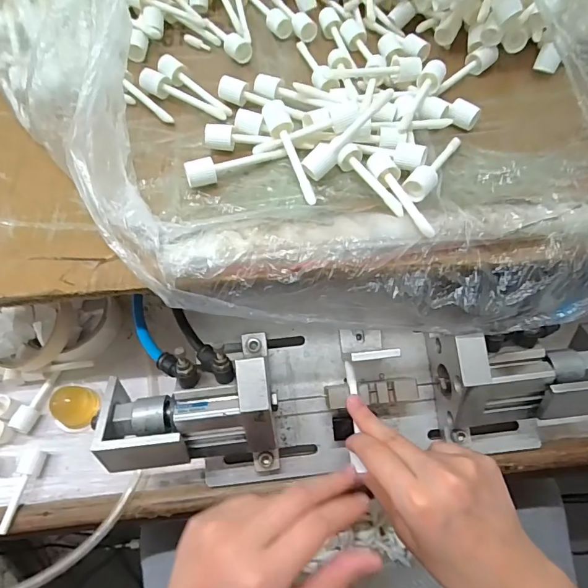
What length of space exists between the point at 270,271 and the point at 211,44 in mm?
259

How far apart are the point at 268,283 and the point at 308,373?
0.401 feet

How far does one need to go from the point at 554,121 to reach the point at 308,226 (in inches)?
9.01

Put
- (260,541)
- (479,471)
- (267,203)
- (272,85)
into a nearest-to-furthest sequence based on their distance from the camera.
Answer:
1. (260,541)
2. (479,471)
3. (267,203)
4. (272,85)

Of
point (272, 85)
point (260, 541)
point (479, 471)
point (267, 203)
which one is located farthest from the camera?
point (272, 85)

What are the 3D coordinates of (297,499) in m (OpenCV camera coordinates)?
(0.002, 0.115, 0.237)

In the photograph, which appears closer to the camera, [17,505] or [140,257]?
[140,257]

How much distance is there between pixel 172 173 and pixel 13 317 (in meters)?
0.21

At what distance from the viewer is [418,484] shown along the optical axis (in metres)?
0.25

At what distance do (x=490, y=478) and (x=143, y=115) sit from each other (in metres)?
0.37

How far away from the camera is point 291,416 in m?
0.36

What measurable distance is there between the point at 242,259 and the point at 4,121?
264 mm

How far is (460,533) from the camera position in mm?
238

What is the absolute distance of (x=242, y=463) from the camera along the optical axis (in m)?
0.35

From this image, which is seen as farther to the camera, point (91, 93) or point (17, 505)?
point (17, 505)

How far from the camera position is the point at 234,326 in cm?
36.7

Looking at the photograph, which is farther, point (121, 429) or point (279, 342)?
point (279, 342)

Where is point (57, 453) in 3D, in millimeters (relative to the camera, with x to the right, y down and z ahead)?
(-209, 141, 374)

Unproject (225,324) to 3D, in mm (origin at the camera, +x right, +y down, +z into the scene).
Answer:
(-59, 26, 367)

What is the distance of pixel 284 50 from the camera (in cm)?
39.4

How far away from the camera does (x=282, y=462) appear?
1.148ft

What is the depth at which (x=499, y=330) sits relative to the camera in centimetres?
29.7

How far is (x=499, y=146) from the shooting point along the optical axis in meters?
0.33
